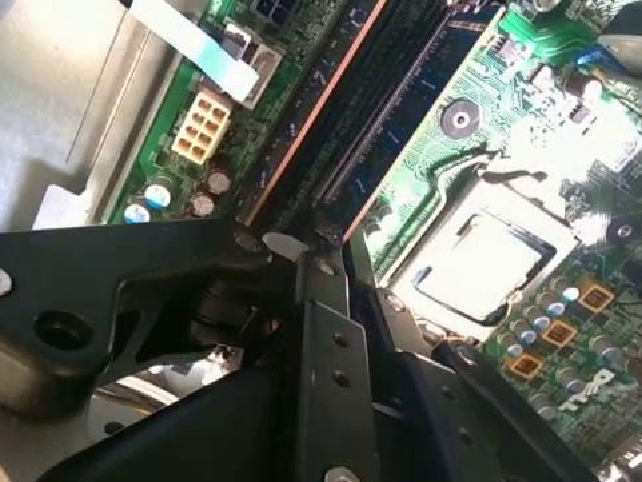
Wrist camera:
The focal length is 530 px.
Please give distance of the spot at pixel x=168, y=238 from the spot at pixel x=422, y=183.
1. 3.8 inches 2. 2.7 inches 3. 5.4 inches 4. 7.7 inches
=> 1
The spot at pixel x=311, y=231 and the spot at pixel x=422, y=183: which is further from the camera?
1. the spot at pixel x=422, y=183 2. the spot at pixel x=311, y=231
=> 1
The spot at pixel x=446, y=91 is it farther from camera than the spot at pixel x=168, y=238?
1. Yes 2. No
=> 1
